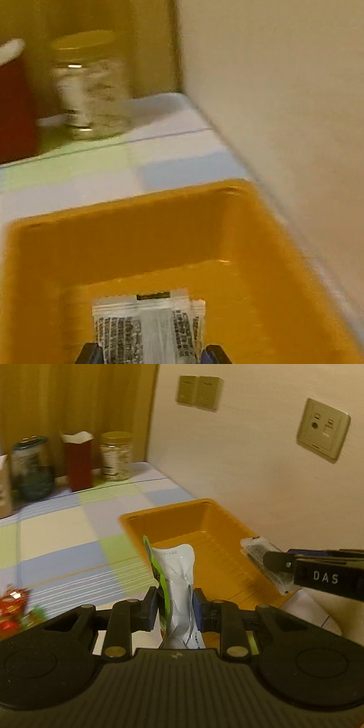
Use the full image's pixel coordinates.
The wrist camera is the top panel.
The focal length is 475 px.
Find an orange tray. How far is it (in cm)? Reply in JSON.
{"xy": [28, 312], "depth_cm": 33.7}
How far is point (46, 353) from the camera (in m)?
0.336
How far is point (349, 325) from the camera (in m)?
0.353
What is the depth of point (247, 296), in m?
0.385
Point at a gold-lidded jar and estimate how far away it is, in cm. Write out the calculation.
Position in the image: (91, 91)
Endpoints: (56, 94), (127, 76)
Size in pixels = √((127 − 56)² + (94 − 76)²) = 73 px
Physical size ≈ 10.1 cm
Depth = focal length × physical size ÷ size in pixels = 475 × 10.1 ÷ 73 = 65.7 cm
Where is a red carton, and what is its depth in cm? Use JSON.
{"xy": [2, 101], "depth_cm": 58.0}
